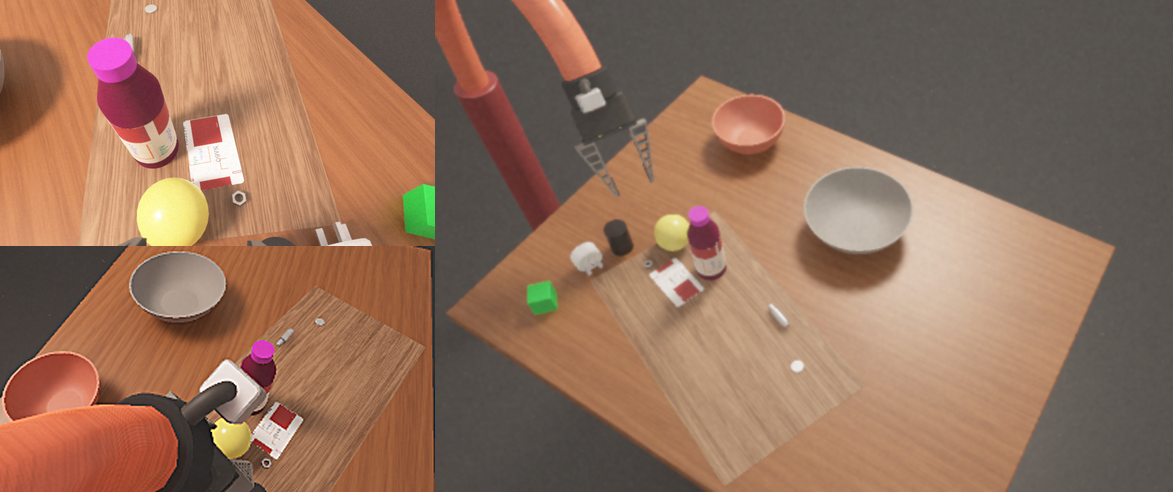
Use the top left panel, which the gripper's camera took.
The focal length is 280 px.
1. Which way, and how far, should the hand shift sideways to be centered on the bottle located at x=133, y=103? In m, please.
left by 0.052 m
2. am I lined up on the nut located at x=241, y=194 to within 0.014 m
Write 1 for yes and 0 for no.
0
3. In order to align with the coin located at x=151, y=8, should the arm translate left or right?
left
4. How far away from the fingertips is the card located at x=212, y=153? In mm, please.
166 mm
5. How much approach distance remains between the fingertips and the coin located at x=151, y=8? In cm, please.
28.7 cm
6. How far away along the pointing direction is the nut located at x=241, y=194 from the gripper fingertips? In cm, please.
13.5 cm
